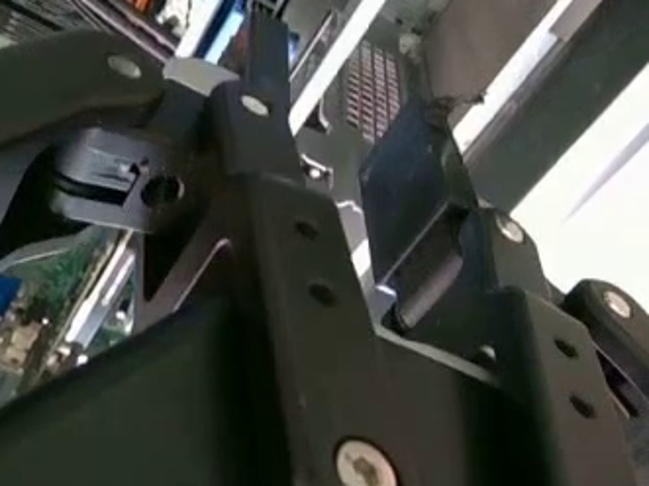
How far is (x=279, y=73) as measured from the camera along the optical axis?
12.7 centimetres

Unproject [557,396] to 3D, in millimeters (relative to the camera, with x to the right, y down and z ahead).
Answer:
(25, 16, 88)

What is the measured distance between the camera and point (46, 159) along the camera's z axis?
10.0 cm

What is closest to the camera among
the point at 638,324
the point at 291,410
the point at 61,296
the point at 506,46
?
the point at 291,410

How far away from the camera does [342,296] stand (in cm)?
8.3

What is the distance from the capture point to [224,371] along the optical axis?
0.250 ft

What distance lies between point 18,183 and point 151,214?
1.9cm

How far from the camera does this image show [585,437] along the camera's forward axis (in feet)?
0.276

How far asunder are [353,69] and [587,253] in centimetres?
20.9

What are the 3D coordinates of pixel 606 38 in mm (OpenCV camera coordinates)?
(70, -51, 193)

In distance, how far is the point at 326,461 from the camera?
65 millimetres

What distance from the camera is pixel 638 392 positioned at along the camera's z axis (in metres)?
0.111

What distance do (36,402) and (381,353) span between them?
3.3 centimetres

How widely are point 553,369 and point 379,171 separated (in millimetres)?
68

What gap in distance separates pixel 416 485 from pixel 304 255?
2.7cm

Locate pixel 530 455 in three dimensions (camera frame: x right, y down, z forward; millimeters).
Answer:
(20, 21, 82)

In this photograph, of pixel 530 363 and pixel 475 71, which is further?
pixel 475 71

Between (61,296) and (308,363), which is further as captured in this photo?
(61,296)

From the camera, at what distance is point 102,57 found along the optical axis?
10.4cm

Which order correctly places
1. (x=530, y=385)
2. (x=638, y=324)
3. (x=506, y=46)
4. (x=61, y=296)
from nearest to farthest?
(x=530, y=385), (x=638, y=324), (x=506, y=46), (x=61, y=296)

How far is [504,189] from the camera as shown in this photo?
221 millimetres

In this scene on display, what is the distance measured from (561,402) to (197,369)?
0.040 metres

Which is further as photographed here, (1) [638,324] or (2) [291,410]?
(1) [638,324]
